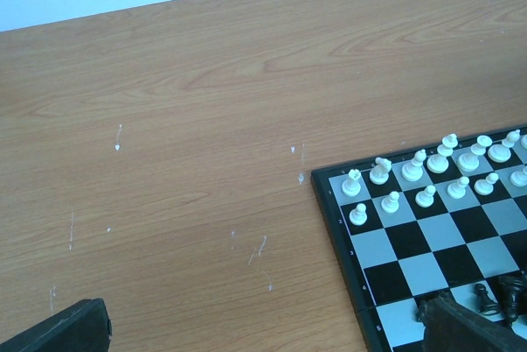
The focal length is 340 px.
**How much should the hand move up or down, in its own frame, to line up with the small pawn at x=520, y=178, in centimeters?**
Go 4.6 cm down.

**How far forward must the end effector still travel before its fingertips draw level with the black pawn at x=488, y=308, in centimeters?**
It's 12.8 cm.

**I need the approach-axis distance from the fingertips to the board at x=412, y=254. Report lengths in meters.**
0.177 m along the approach axis.

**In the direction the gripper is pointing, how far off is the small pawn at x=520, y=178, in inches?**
Approx. 8.8 in.

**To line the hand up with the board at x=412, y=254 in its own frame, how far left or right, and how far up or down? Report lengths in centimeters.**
It's 12.8 cm right and 9.8 cm down in the gripper's frame.

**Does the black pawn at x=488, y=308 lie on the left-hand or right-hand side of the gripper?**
Looks like right.

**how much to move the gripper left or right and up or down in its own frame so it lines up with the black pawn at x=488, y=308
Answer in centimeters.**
Move 17.1 cm right and 11.5 cm down.

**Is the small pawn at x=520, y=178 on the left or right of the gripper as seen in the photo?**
For the small pawn at x=520, y=178, it's right.

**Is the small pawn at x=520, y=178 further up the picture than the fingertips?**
Yes.

